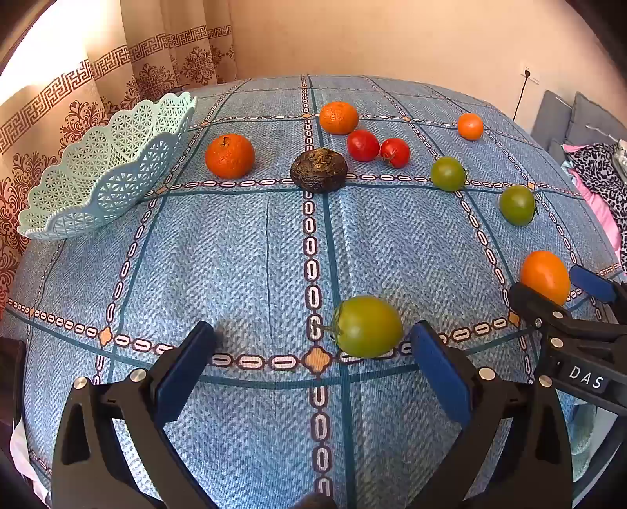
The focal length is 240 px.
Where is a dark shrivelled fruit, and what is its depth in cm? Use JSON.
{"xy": [318, 170], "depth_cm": 15.6}
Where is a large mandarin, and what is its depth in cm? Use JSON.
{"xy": [230, 155], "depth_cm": 16.0}
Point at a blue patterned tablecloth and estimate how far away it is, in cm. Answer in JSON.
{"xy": [234, 255], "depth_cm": 13.9}
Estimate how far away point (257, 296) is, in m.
0.12
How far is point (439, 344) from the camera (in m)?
0.08
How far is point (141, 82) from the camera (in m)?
0.38
